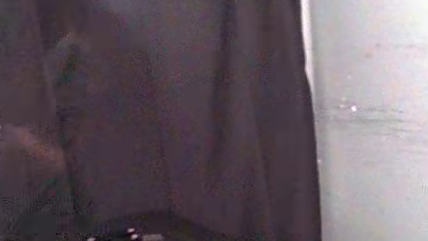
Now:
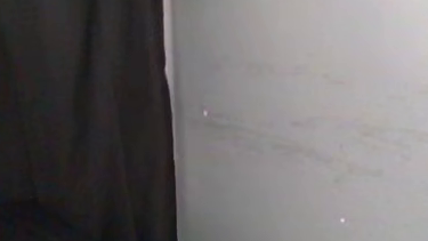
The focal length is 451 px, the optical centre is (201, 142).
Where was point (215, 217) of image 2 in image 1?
[368, 226]
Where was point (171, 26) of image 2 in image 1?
[310, 20]
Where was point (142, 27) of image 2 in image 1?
[280, 22]
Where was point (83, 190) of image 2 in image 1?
[221, 198]
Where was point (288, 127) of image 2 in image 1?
out of view
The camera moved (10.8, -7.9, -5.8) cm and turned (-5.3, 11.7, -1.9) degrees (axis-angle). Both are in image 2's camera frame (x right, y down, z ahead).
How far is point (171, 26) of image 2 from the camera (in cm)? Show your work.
Same point in image 1: (310, 20)
Lens distortion: small
With the camera's turn undone = (310, 20) rotated by (5.3, -11.7, 1.9) degrees = (222, -20)
Disparity in x = 222 − 171 = 51 px
Pixels from centre = 222 − 201 = 21 px
Depth = (focal length × move right − pixels from centre × move ahead) ÷ disparity = (451 × 10.8 − 21 × (-5.8)) ÷ 51 = (4870.8 − (-121.8)) ÷ 51 = 4992.6 ÷ 51 = 97.9 cm
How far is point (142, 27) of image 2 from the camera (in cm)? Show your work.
Same point in image 1: (280, 22)
Lens distortion: small
With the camera's turn undone = (280, 22) rotated by (5.3, -11.7, 1.9) degrees = (193, -21)
Disparity in x = 193 − 142 = 51 px
Pixels from centre = 193 − 201 = -8 px
Depth = (focal length × move right − pixels from centre × move ahead) ÷ disparity = (451 × 10.8 − (-8) × (-5.8)) ÷ 51 = (4870.8 − 46.4) ÷ 51 = 4824.4 ÷ 51 = 94.6 cm
